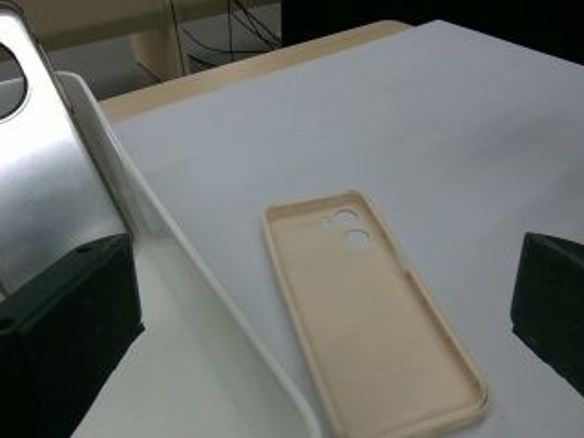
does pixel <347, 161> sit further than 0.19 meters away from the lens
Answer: Yes
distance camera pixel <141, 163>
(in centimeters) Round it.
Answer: 34 centimeters
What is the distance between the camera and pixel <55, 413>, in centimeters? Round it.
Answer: 6 centimeters
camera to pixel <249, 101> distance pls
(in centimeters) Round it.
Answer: 42 centimeters
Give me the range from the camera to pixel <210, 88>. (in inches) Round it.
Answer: 19 inches
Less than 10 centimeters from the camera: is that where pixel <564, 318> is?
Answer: Yes
